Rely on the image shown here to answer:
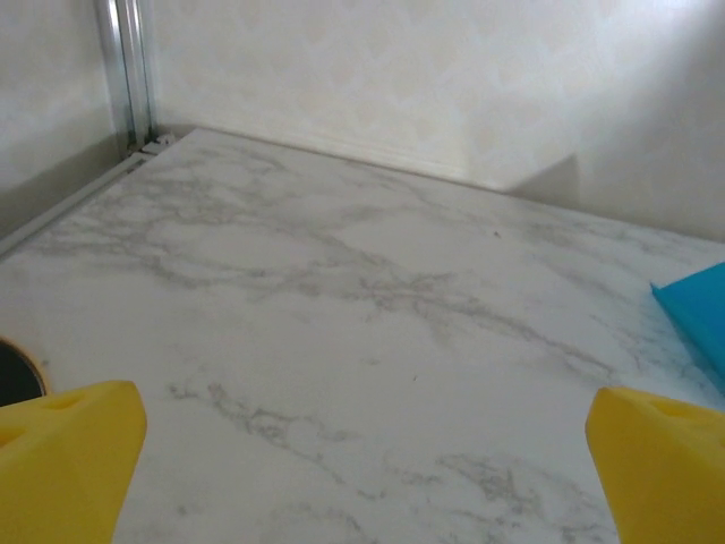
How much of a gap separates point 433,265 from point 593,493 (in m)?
0.19

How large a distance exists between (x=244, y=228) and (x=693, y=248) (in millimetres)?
446

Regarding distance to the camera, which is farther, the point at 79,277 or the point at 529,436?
the point at 79,277

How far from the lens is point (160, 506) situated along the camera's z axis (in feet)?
0.59

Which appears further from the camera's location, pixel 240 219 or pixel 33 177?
pixel 33 177

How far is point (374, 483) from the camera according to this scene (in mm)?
203

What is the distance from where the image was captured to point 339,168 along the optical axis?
46.8 cm

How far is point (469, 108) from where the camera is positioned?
442 millimetres

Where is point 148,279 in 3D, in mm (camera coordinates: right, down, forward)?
(-138, 6, 287)

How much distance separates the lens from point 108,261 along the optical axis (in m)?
0.29

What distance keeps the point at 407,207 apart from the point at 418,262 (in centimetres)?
8.8

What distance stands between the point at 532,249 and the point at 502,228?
3.7 centimetres

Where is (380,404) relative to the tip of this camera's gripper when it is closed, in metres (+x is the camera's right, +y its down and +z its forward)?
(0.009, 0.042, 0.144)

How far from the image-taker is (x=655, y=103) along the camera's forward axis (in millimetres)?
412

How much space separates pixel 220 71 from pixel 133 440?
1.488 feet

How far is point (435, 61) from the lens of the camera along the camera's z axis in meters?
0.42

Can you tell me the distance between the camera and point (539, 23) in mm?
390

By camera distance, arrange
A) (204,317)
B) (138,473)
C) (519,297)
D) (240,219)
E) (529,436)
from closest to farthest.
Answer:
(138,473) → (529,436) → (204,317) → (519,297) → (240,219)

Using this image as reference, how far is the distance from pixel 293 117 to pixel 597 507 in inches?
16.82

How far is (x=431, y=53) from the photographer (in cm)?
41.9

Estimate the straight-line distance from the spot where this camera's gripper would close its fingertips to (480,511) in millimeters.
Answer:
142

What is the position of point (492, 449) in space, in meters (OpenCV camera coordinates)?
(0.067, 0.092, 0.227)

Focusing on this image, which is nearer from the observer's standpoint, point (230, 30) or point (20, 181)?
point (20, 181)

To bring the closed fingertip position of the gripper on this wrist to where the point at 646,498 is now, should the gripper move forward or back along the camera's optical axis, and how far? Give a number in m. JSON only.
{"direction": "back", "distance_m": 0.020}

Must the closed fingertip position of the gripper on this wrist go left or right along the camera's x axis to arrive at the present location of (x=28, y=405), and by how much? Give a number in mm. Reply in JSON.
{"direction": "left", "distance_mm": 60}

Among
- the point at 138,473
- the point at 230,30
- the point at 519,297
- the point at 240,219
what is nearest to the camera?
the point at 138,473

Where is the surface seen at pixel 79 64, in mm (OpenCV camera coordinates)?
(-264, -193, 412)
